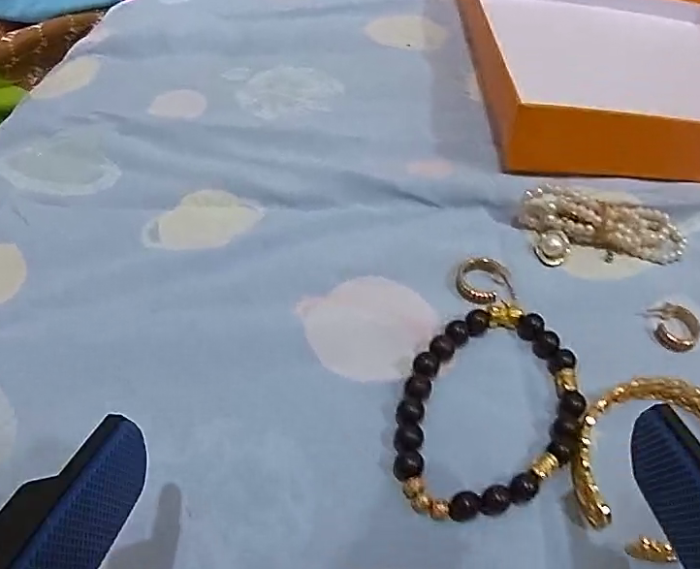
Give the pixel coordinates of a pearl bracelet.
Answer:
(607, 226)

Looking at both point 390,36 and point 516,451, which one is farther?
point 390,36

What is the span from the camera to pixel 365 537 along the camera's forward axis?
0.470 feet

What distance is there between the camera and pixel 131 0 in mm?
377

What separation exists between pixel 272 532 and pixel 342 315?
74mm

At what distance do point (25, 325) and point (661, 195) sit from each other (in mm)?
251

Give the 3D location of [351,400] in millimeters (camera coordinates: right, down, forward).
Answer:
(0, 33, 170)

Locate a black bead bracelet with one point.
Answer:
(486, 415)

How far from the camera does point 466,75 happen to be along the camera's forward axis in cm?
29.1

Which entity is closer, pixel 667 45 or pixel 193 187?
pixel 193 187

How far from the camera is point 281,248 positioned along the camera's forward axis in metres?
0.211

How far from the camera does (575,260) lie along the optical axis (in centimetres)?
20.6

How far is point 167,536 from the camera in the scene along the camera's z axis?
0.465 ft

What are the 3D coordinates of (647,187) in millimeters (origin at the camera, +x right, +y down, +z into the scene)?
(126, -40, 229)

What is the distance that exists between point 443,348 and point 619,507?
0.070 metres

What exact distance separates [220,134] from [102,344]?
116 millimetres

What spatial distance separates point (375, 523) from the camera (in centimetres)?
14.6

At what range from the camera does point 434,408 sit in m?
0.169

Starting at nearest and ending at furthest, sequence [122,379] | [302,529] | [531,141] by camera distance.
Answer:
[302,529], [122,379], [531,141]

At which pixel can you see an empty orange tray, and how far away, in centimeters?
(684, 158), 22.4 centimeters

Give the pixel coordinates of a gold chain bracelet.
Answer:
(673, 394)
